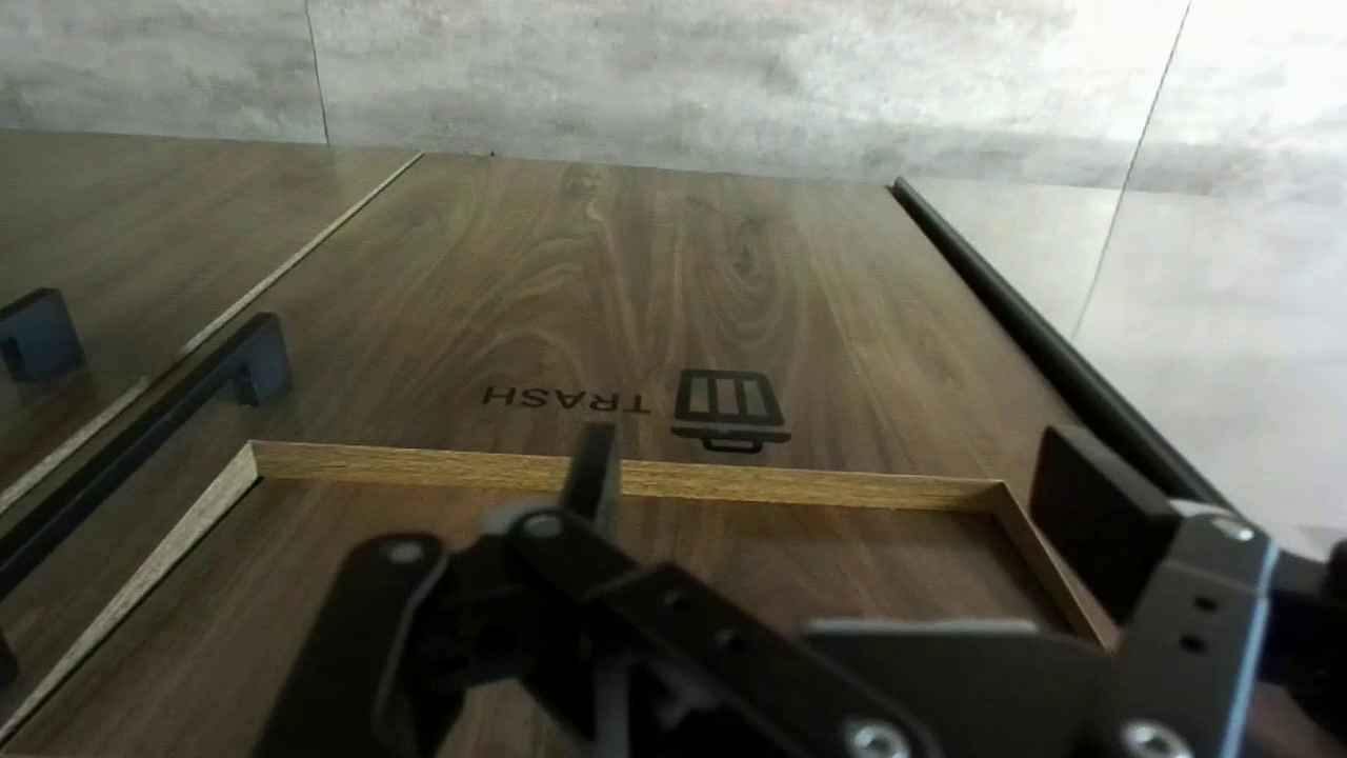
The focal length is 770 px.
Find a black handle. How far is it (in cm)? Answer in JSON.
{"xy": [39, 340], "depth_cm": 36.3}
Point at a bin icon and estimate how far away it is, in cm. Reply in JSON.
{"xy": [727, 398], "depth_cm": 39.8}
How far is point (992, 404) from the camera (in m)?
0.41
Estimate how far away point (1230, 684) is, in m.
0.08
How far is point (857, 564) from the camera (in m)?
0.32
